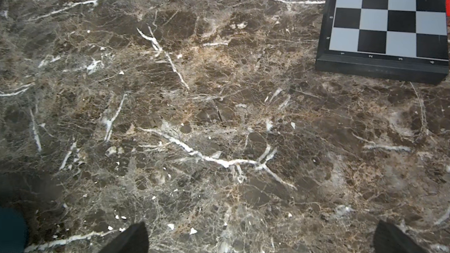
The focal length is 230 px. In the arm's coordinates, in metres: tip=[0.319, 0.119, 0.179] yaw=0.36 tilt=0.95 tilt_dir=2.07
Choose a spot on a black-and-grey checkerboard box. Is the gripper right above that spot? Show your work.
Black-and-grey checkerboard box: pixel (385, 17)
Going straight down, the gripper lands at: (288, 230)
Offset right in the image: about 0.136 m
Offset up in the image: about 0.225 m
Image right, in the arm's axes = (cos(yaw), sin(yaw)) = (cos(0.36), sin(0.36)) = (0.936, 0.352)
Image up, in the arm's axes = (-sin(yaw), cos(yaw)) = (-0.352, 0.936)
Move = offset right * image right + offset up * image up = 0.136 * (0.936, 0.352) + 0.225 * (-0.352, 0.936) = (0.048, 0.258) m
Goal = tip + move = (0.319, 0.119) + (0.048, 0.258) = (0.367, 0.377) m
Distance to move = sqrt(0.048^2 + 0.258^2) = 0.262 m
Lined up (within 0.02 m)? 0.262 >= 0.02, so no
